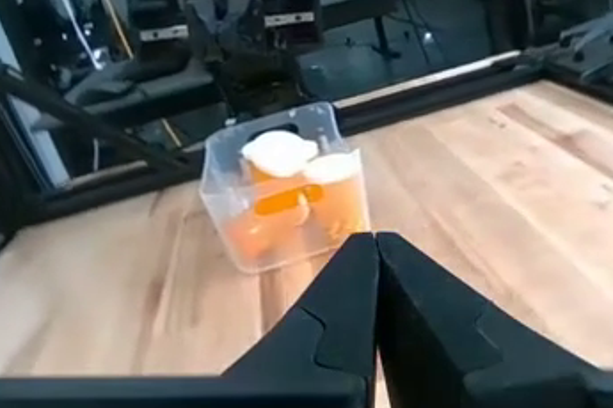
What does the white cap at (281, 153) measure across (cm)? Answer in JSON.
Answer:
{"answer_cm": 5.0}
